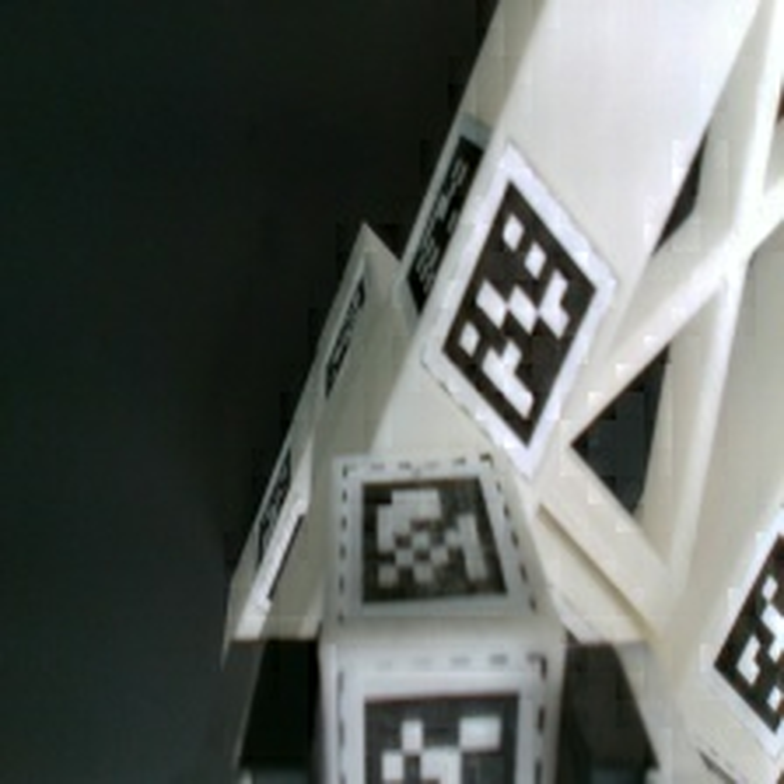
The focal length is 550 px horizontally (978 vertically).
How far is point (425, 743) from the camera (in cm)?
6.4
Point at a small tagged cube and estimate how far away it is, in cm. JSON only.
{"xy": [442, 642], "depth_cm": 6.2}
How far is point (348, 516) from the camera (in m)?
0.077
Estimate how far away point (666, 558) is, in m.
0.111
